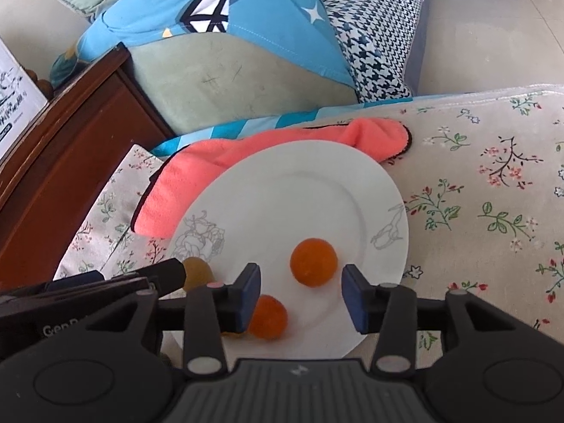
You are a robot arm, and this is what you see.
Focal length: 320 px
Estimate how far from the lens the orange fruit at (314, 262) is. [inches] 7.7 in
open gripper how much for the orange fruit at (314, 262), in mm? 32 mm
